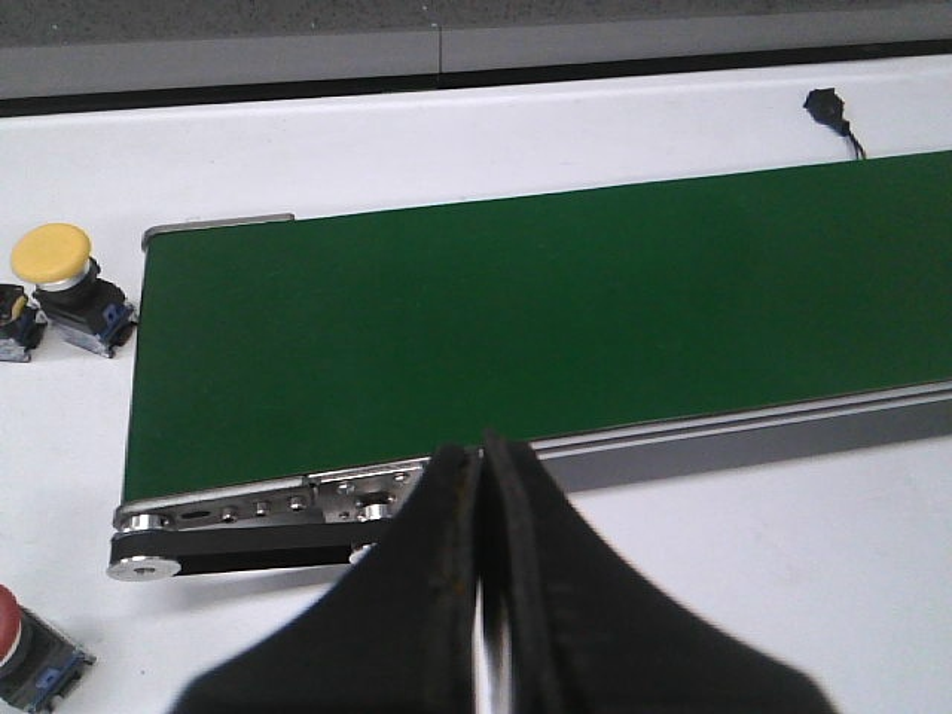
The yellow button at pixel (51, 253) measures 3.7 centimeters across.
